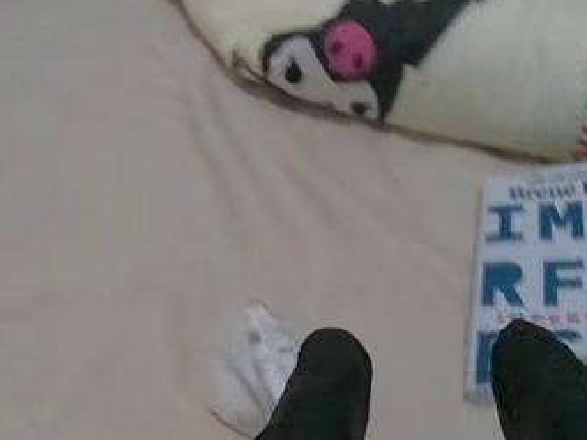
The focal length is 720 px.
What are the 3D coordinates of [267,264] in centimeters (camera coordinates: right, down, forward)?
(-1.6, 3.0, 47.9)

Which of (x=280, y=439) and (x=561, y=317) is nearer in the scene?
(x=280, y=439)

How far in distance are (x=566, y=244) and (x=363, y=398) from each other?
15.14 inches

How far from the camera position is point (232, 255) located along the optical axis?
490 mm

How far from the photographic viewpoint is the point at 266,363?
41.1 centimetres

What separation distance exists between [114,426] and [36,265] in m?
0.154

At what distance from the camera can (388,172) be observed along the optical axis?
54.8 cm

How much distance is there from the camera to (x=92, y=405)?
0.402 metres

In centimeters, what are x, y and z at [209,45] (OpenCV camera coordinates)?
(-8.1, -17.0, 73.7)

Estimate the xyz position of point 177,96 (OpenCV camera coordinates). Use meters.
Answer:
(-0.101, -0.108, 0.662)

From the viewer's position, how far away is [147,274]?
48.1 cm

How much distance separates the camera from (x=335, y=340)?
0.328 feet

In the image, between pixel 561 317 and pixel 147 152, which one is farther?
pixel 147 152

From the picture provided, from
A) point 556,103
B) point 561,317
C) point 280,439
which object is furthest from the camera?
point 556,103

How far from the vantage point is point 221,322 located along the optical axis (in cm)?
44.1

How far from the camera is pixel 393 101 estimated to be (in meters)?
0.565

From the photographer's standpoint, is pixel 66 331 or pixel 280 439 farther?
pixel 66 331

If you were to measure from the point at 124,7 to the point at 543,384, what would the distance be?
0.818 meters

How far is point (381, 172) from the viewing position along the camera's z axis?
1.799 feet

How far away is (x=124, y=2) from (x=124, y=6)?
1.1cm

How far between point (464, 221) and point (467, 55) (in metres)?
0.125

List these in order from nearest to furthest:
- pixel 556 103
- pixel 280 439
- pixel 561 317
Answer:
pixel 280 439 → pixel 561 317 → pixel 556 103

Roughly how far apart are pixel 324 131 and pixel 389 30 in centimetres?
9.8
